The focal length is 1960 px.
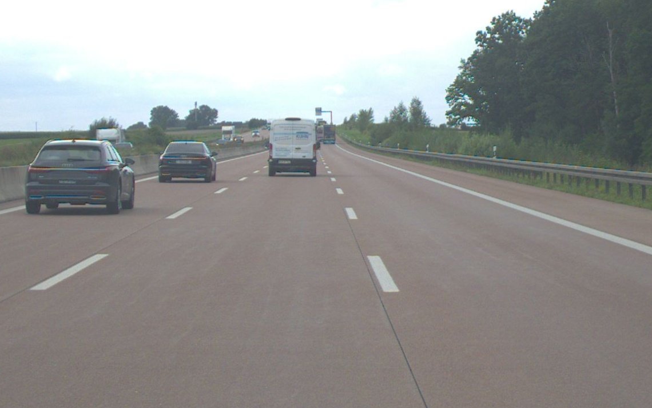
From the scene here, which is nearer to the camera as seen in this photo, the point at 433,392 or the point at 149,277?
the point at 433,392

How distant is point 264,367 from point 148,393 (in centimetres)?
149

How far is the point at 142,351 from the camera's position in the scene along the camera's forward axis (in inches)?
555

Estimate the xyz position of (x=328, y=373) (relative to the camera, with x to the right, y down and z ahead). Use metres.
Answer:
(0.02, 1.10, 12.79)

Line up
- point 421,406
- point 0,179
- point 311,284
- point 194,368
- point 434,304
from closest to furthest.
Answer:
point 421,406 < point 194,368 < point 434,304 < point 311,284 < point 0,179

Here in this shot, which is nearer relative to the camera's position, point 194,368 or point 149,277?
point 194,368

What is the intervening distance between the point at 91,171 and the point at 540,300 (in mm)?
18947

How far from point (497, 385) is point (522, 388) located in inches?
8.2

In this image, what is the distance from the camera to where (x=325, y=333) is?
15313mm

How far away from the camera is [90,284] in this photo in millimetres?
20375

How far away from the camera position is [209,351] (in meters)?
14.1

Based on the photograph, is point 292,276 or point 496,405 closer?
point 496,405

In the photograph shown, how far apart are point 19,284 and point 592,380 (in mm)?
9109

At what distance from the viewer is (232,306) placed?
17.8m

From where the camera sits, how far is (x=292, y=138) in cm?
7986

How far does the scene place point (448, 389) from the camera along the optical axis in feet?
39.6

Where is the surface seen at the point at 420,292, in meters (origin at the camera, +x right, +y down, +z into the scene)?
(0.94, 0.88, 19.54)

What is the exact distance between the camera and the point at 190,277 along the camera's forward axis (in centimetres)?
2136

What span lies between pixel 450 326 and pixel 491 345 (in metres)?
1.46

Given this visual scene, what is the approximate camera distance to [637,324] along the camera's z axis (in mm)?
16179

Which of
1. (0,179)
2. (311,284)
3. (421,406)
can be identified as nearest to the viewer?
(421,406)

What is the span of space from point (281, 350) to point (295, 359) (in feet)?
2.16

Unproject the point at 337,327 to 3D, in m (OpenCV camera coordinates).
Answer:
(0.10, 0.99, 15.95)
